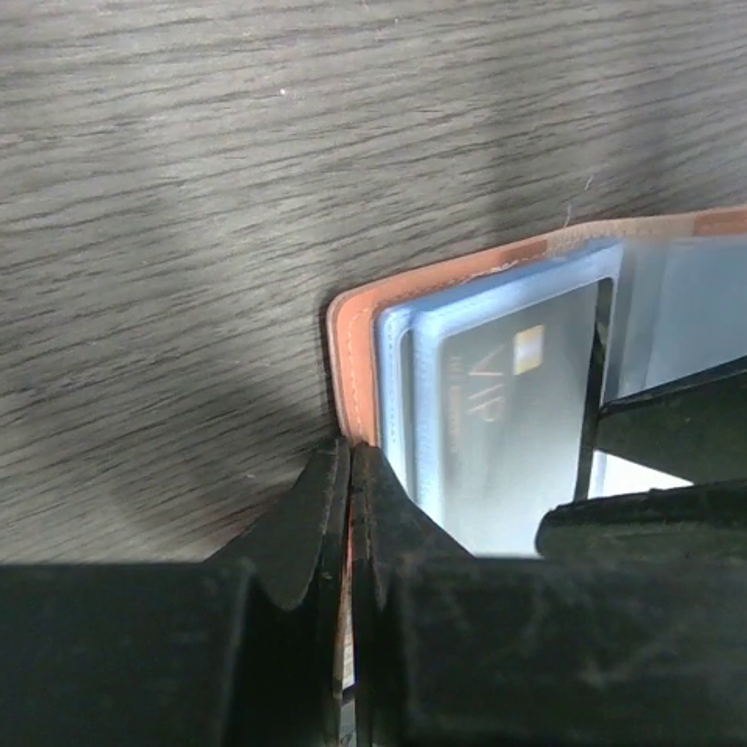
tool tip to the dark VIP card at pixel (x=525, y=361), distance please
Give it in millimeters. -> roughly 49mm
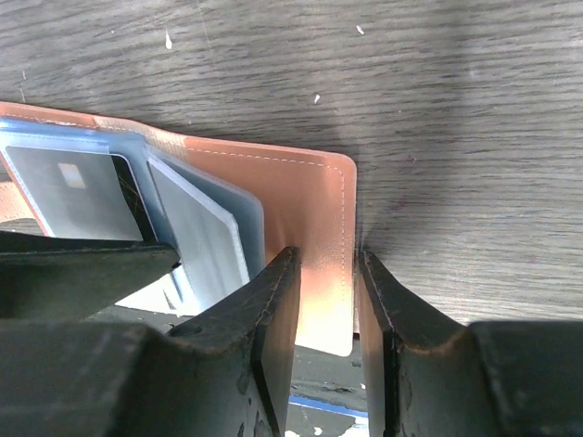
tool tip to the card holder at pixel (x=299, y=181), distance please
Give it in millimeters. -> roughly 33mm
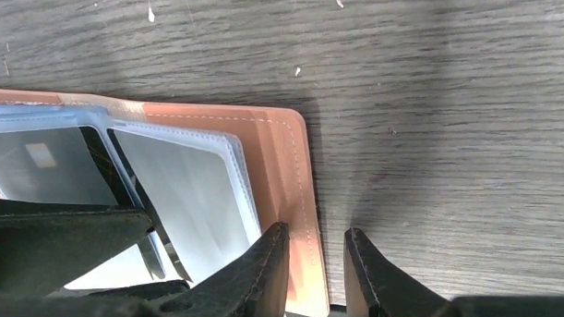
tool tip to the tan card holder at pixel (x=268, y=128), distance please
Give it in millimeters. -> roughly 45mm
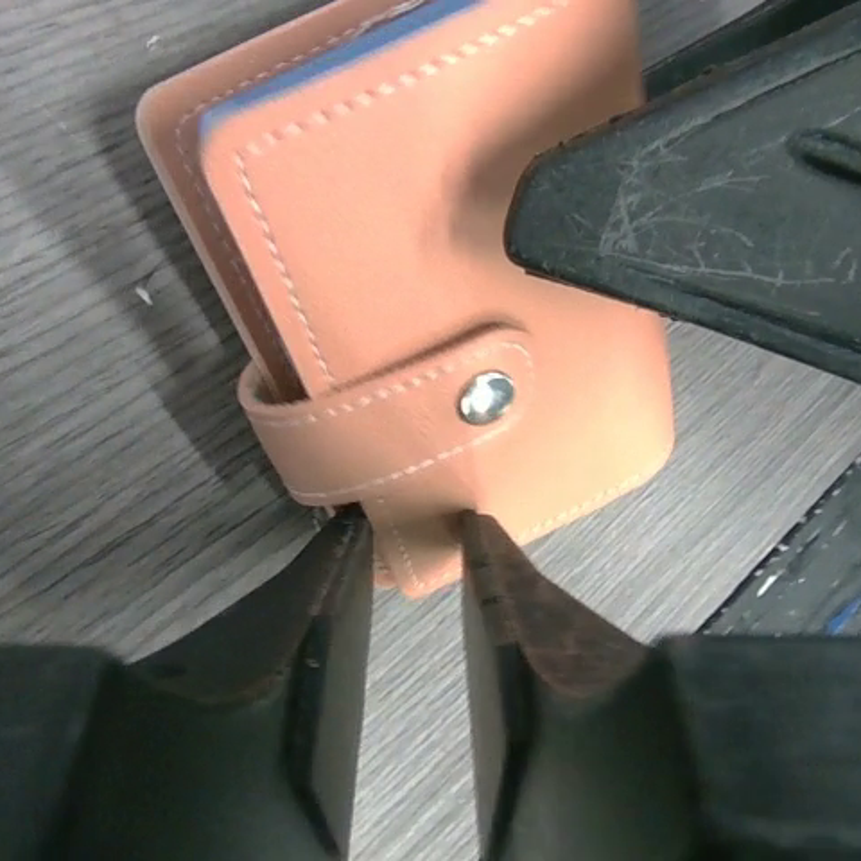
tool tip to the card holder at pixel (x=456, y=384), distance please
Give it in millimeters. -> roughly 39mm
